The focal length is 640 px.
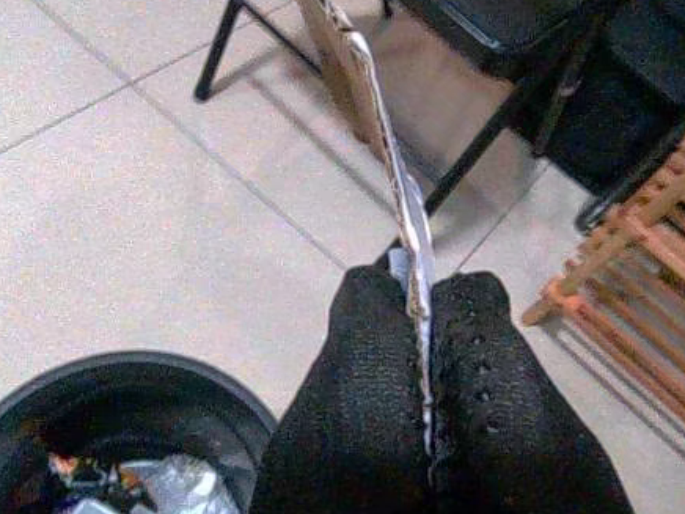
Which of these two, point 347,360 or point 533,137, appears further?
point 533,137

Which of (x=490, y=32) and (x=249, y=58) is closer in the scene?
(x=490, y=32)

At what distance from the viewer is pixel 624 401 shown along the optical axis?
866 millimetres

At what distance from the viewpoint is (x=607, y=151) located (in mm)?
990

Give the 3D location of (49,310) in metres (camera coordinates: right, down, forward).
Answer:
(-0.340, 0.062, 0.753)

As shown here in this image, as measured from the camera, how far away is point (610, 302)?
0.904 metres

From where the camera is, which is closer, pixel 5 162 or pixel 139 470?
pixel 139 470

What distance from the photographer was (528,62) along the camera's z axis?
64.7 cm

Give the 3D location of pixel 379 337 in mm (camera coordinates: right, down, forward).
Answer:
(4, 9, 71)

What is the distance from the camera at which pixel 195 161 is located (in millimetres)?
901

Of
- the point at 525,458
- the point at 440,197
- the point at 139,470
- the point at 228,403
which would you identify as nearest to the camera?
the point at 525,458

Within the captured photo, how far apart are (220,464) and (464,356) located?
61.5 cm

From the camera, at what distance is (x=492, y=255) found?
3.091ft

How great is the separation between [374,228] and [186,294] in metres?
0.280

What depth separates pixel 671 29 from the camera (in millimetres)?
967

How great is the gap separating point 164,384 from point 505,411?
0.507m

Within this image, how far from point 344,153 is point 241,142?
0.156 m

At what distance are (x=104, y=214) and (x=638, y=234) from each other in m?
0.651

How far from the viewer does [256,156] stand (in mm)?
928

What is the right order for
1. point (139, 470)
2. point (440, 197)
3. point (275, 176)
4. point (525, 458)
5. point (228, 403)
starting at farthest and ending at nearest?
point (275, 176), point (440, 197), point (139, 470), point (228, 403), point (525, 458)

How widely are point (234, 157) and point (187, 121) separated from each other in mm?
90

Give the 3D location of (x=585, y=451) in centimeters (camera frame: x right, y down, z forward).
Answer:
(2.4, 1.9, 6.2)

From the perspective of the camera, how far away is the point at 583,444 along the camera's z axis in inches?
2.47
